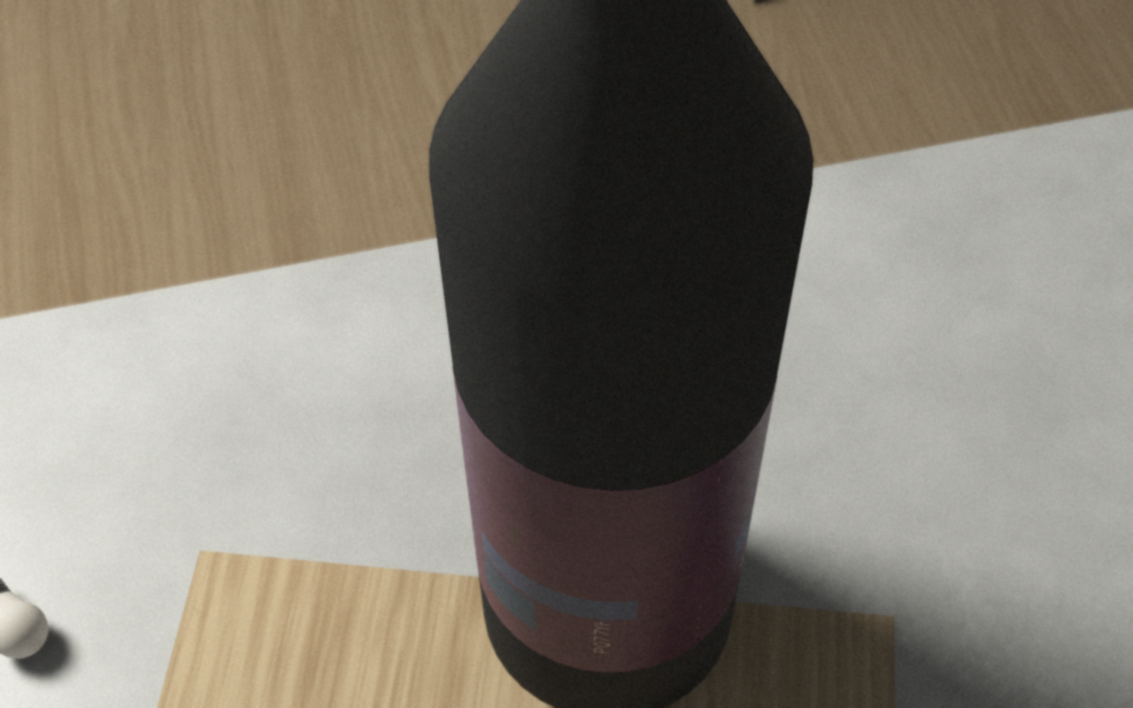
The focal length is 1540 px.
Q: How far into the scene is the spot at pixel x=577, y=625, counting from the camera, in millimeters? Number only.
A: 460
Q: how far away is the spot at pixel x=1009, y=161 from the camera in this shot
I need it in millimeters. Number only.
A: 660
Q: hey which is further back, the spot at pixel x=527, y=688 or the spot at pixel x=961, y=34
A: spot at pixel x=961, y=34
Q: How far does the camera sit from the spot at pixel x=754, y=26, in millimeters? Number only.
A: 1806
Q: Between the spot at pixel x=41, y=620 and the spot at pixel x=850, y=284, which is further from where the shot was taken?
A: spot at pixel x=850, y=284
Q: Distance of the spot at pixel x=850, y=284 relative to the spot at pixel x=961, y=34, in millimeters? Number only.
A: 1270
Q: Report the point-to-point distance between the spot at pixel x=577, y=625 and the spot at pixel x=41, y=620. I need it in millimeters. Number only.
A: 195
